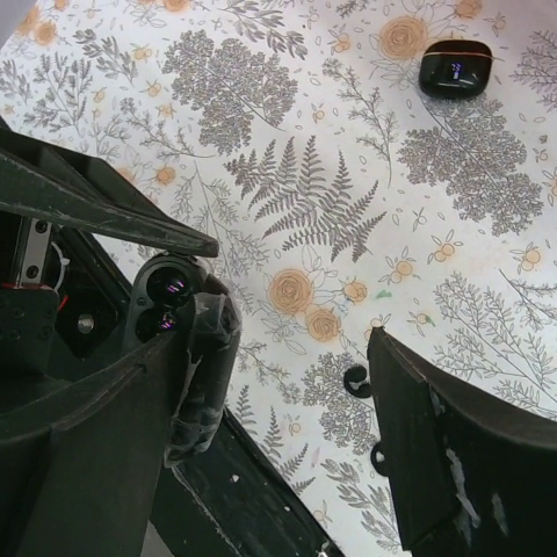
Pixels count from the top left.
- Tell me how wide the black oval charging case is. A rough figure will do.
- 52 mm.
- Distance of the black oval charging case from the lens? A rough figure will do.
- 352 mm.
